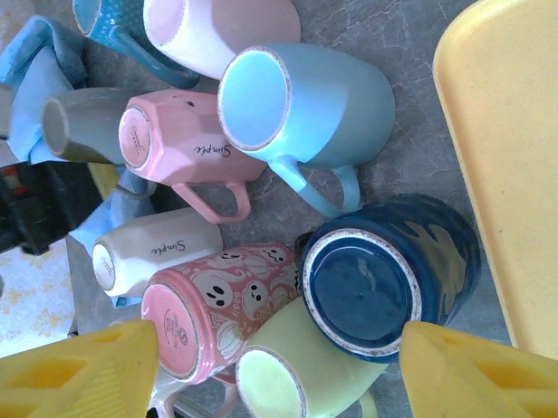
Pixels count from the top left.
Q: What's the camera's distance to the surface at (274, 128), in cm? Format: JSON
A: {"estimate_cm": 18.9}
Q: Report the depth value at the surface at (302, 114). In cm, please. Format: JSON
A: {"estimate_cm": 18.5}
Q: The surface at (306, 216) is less than 10 centimetres from camera, true? Format: JSON
A: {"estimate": false}
